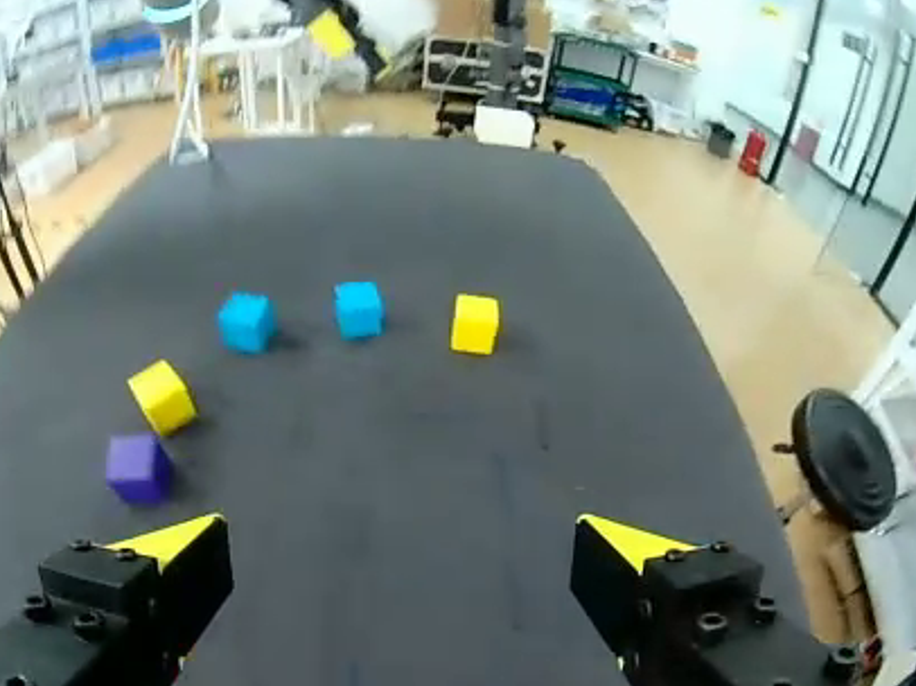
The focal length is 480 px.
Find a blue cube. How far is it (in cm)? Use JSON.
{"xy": [247, 317], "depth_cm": 32.7}
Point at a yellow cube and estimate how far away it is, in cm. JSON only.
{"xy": [161, 393], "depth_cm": 26.9}
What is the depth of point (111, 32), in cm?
300.8
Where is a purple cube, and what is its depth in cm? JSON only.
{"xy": [141, 472], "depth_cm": 22.7}
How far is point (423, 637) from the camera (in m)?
0.209
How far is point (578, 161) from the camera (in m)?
0.688
